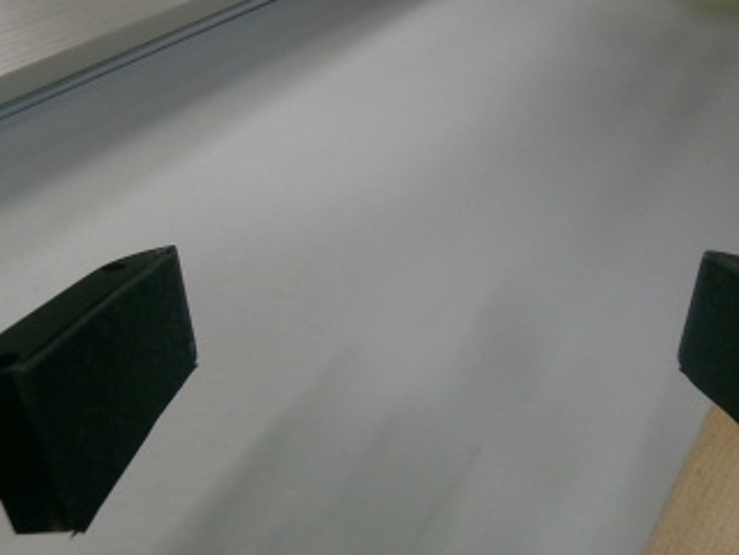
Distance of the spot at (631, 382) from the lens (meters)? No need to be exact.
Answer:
0.14
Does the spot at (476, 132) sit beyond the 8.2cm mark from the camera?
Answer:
Yes.
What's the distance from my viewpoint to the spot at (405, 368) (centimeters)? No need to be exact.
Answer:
14
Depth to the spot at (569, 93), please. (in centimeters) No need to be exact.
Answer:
22
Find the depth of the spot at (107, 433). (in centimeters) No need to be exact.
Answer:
7
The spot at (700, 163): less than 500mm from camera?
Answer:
Yes.
